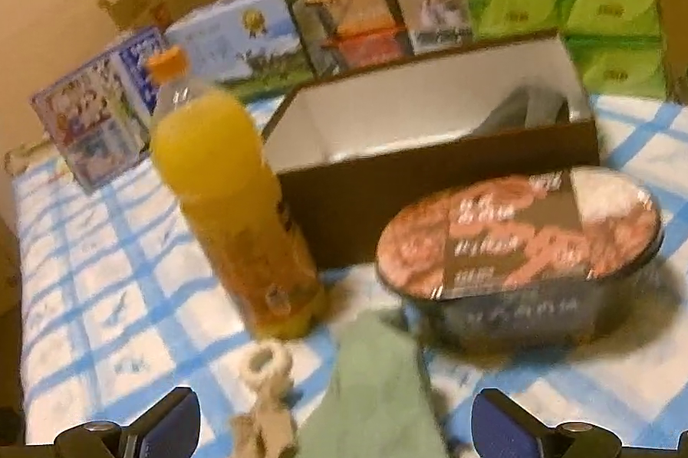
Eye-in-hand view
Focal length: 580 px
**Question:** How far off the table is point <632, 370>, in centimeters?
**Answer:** 0.0

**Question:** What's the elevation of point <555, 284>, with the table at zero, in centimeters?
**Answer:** 7.7

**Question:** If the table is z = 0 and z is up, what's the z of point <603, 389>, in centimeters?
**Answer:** 0.0

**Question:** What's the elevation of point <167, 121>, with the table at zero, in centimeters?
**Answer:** 22.0

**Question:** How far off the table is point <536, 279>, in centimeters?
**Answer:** 8.4

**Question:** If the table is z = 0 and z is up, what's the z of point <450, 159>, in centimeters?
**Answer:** 10.0

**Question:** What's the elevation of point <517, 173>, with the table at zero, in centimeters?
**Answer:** 7.8

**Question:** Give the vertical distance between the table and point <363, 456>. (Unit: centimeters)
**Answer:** 4.4

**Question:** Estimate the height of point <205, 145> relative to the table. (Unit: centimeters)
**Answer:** 19.4

